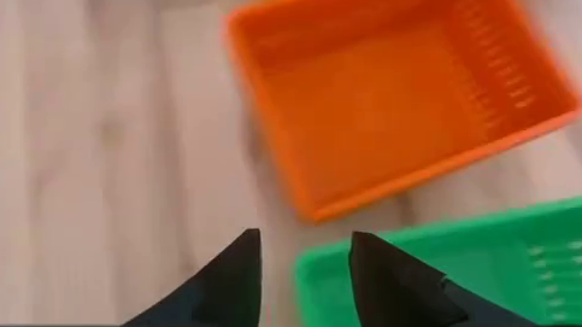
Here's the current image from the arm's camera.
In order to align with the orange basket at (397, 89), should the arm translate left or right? Right, no doubt.
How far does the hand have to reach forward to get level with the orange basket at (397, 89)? Still 16cm.
